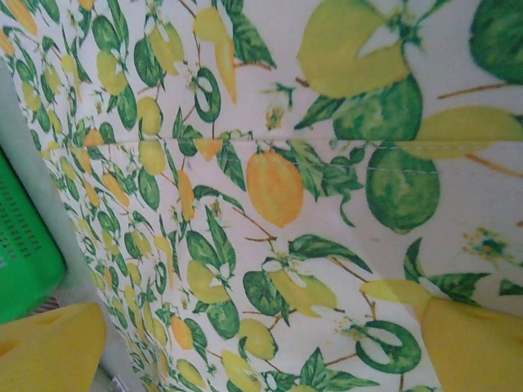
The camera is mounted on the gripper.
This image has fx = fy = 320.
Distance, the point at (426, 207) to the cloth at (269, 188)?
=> 5.0 centimeters
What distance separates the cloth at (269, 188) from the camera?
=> 11.4 centimeters
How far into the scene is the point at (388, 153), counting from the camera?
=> 8.6 centimeters
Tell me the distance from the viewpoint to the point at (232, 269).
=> 14.5 centimeters
